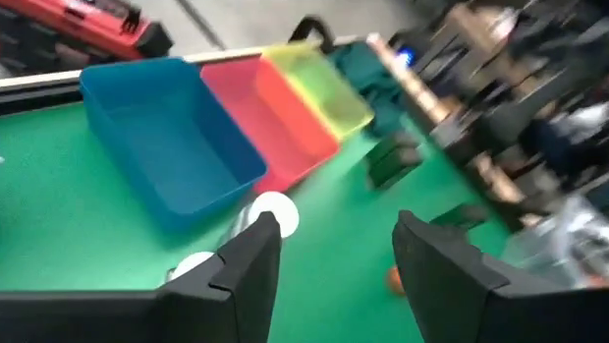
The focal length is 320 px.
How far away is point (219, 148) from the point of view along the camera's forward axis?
1.385 ft

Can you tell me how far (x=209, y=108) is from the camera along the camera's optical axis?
407 millimetres

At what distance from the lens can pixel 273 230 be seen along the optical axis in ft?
0.290

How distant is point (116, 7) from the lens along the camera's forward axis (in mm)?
1098

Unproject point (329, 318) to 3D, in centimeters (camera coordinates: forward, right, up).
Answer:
(38.6, 3.0, -18.0)

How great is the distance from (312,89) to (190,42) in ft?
5.124

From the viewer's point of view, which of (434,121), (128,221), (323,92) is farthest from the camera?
(434,121)

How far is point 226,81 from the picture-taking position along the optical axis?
45.8 cm

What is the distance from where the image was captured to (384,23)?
3.666 metres

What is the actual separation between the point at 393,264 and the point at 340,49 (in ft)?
1.632

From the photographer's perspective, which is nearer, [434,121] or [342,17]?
[434,121]

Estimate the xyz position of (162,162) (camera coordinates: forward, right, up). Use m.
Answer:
(0.381, -0.170, 0.011)

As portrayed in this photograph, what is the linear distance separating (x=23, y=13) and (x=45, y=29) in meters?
0.066

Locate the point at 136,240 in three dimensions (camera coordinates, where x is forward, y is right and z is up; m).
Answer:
(0.324, -0.172, -0.070)

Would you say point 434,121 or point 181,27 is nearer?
point 434,121

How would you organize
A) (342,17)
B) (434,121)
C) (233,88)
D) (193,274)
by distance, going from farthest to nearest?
(342,17) → (434,121) → (233,88) → (193,274)

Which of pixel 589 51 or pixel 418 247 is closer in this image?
pixel 418 247

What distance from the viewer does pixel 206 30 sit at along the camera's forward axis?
201.5 centimetres

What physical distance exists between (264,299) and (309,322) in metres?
0.325

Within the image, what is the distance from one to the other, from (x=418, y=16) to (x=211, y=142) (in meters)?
4.342

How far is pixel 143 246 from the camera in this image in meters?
0.325

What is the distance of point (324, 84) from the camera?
0.585m

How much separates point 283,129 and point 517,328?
1.571 ft
